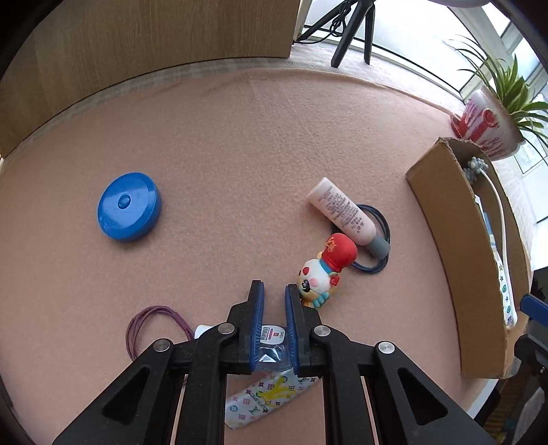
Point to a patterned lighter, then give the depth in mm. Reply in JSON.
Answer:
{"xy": [271, 399], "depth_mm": 93}

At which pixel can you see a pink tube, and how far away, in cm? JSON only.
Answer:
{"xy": [344, 212], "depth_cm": 13.3}

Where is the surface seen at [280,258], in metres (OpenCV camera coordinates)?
(0.003, 0.016, 0.135)

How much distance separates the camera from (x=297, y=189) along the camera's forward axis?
0.154 meters

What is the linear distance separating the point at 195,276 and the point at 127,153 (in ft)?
0.407

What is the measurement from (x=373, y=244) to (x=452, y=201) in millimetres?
94

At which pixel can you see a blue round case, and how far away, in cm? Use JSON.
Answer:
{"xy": [129, 206], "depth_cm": 11.3}

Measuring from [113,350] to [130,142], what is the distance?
0.167m

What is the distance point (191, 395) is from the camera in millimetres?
42

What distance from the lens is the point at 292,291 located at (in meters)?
0.107

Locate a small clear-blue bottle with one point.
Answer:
(271, 344)

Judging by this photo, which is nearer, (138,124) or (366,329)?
(366,329)

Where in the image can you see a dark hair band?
[382, 262]

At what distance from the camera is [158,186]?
5.30 inches

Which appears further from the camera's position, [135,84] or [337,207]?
[135,84]

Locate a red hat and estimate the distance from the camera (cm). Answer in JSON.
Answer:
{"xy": [340, 251], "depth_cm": 10.3}

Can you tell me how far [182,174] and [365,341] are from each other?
180mm

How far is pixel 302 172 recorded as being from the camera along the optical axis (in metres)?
0.160

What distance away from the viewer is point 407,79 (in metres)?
0.336

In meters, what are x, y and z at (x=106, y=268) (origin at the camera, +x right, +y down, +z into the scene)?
(-0.116, 0.024, 0.108)

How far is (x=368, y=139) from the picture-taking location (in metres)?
0.193

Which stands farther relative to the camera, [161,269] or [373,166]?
[373,166]

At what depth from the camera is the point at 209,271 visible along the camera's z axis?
12.4 cm
